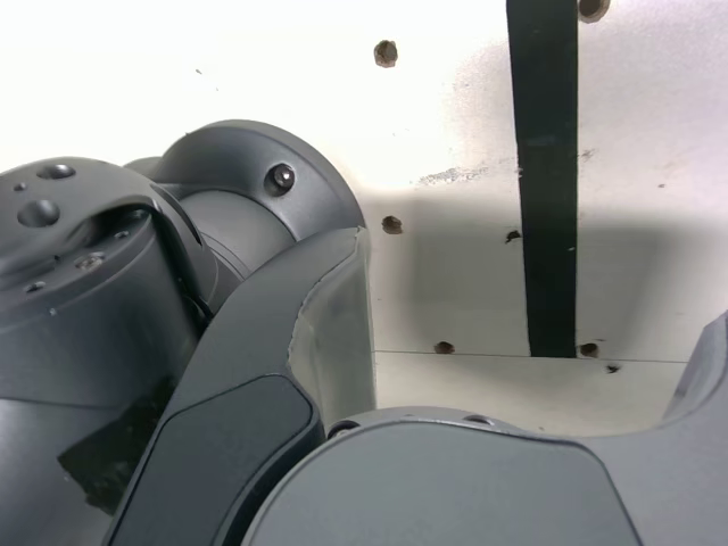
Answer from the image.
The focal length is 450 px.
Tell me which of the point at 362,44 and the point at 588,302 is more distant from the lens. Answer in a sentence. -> Between the point at 362,44 and the point at 588,302, the greater distance from the camera belongs to the point at 588,302.
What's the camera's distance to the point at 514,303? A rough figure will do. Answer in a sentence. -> The camera is separated from the point at 514,303 by 195 mm.
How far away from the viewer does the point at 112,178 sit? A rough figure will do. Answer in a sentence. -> The z-distance from the camera to the point at 112,178 is 114 mm.
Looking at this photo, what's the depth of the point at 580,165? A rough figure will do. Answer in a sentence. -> The point at 580,165 sits 156 mm from the camera.
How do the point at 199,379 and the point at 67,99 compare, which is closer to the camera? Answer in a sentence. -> The point at 199,379 and the point at 67,99 differ in depth, and the closer of them is the point at 199,379.
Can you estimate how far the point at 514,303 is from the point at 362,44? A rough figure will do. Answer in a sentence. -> As the crow flies, the point at 362,44 to the point at 514,303 is 122 mm.
